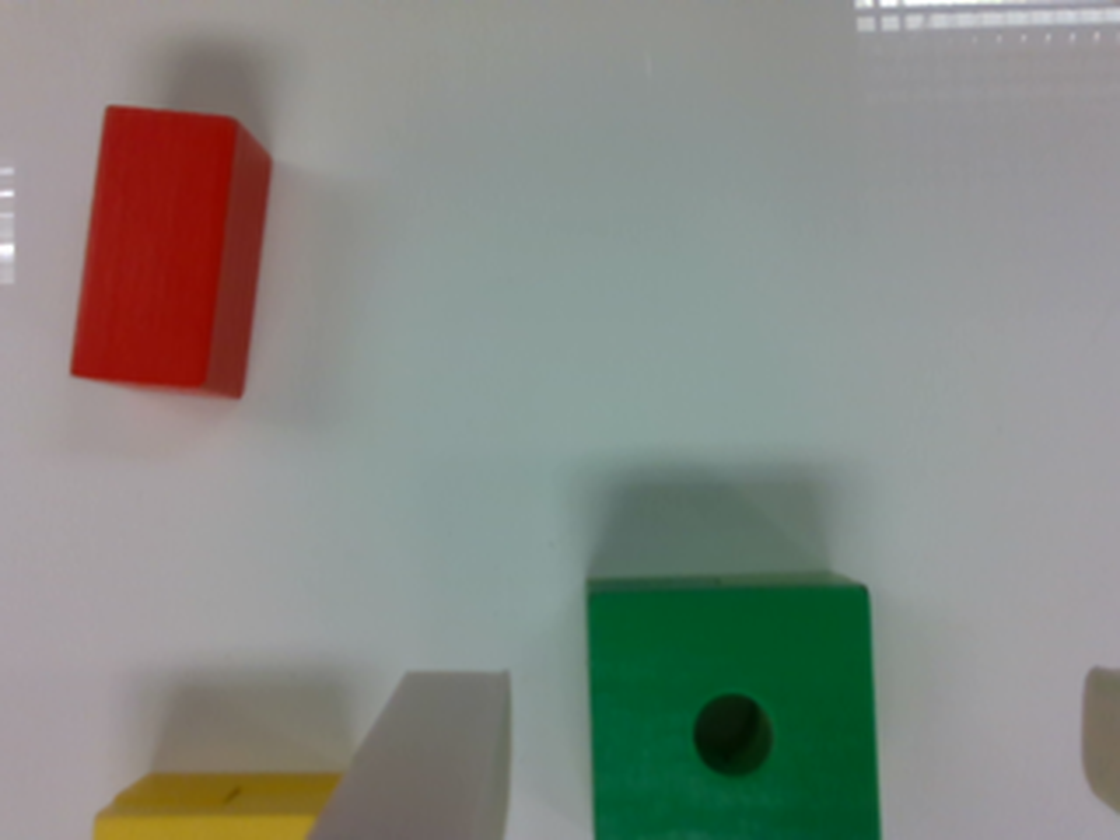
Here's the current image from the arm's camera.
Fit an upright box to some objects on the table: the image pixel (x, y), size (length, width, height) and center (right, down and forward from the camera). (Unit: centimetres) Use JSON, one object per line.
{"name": "red rectangular block", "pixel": [180, 197], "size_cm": [5.9, 3.1, 2.8], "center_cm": [-8.6, -3.7, 24.7]}

